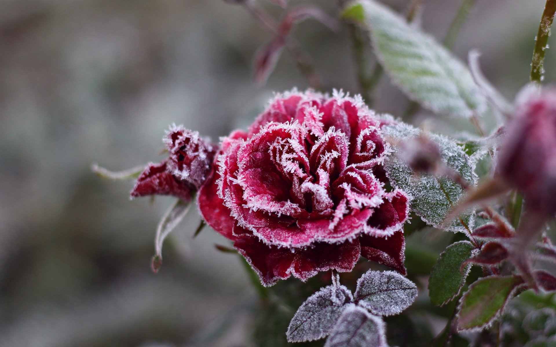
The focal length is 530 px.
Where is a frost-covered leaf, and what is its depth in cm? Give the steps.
Pixel: (430, 185)
Endpoints: (393, 124), (466, 232)
Size in the image = √((466 - 393)² + (232 - 124)²) = 130 px
True size ≈ 3.1 cm
Depth = focal length × true size / size in the image = 530 × 3.1 / 130 = 12.6 cm
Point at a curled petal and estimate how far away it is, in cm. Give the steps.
Pixel: (297, 258)
Endpoints: (246, 258), (358, 258)
Size in the image = 358 - 246 = 112 px
True size ≈ 2.5 cm
Depth = focal length × true size / size in the image = 530 × 2.5 / 112 = 11.8 cm
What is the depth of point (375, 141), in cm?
12.5
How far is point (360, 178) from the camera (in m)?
0.118
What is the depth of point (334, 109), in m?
0.130
